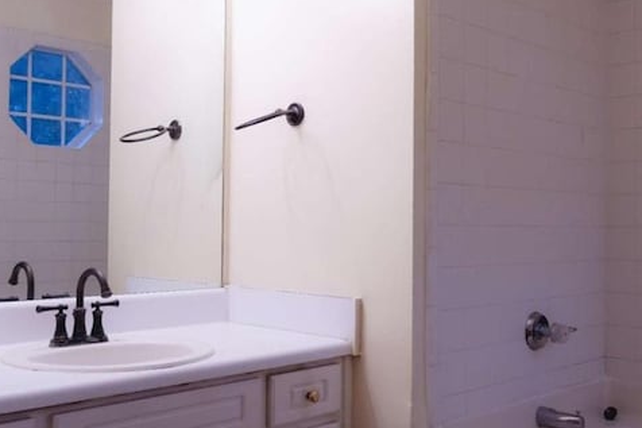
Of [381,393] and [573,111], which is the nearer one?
[381,393]

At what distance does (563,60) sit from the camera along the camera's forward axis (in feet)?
7.70

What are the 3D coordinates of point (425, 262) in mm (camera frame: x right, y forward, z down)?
(251, 1858, 116)

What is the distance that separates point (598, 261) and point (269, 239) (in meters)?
1.08

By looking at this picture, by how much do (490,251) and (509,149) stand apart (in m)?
0.30

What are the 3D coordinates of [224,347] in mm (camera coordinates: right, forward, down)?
(-232, 1873, 321)

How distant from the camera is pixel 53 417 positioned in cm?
145

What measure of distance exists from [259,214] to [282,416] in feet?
2.10

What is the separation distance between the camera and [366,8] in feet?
6.38

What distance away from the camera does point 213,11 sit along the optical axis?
2.36 m

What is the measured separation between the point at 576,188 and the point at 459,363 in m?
0.77

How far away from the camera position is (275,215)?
2182 mm

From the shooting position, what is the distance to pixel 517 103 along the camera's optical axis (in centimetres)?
217

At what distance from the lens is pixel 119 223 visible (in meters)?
2.19

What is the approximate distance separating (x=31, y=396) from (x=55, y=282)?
26.2 inches

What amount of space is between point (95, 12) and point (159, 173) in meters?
0.49

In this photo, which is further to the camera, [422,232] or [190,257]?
[190,257]

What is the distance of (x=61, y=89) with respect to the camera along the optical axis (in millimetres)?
2073

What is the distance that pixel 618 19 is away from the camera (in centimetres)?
251

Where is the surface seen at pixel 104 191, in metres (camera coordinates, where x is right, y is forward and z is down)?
(-0.60, 2.16, -0.06)
